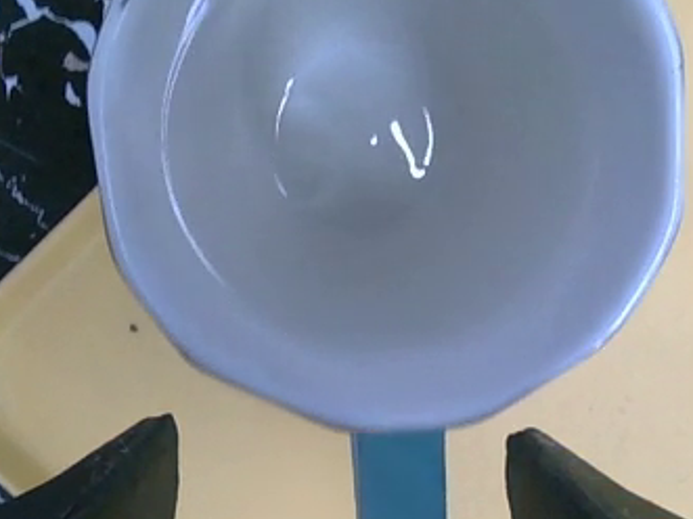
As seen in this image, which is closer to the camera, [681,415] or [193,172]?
[193,172]

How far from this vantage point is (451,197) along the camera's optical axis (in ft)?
0.381

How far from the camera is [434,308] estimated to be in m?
0.118

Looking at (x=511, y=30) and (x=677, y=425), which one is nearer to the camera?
(x=511, y=30)

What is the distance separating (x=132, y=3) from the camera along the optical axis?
10.8 cm

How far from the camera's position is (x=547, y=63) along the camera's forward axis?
0.114 metres

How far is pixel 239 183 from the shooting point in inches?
4.51

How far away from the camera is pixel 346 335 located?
118 millimetres

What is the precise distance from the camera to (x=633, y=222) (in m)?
0.115

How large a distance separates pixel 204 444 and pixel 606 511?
0.505 feet

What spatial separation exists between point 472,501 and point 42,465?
0.125m

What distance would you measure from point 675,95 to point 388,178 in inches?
1.60

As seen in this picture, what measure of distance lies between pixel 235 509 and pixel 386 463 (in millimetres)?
117

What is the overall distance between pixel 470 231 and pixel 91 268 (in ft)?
0.450

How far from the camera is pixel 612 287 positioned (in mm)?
116

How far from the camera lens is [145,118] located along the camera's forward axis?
0.112 meters

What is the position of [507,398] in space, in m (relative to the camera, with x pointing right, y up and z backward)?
(0.024, -0.021, -0.119)

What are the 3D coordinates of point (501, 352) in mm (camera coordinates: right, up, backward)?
(23, -14, -119)

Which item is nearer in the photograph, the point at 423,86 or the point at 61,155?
the point at 423,86

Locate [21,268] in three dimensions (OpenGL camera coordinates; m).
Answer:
(-0.084, -0.003, -0.213)

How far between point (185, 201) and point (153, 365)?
0.124 metres
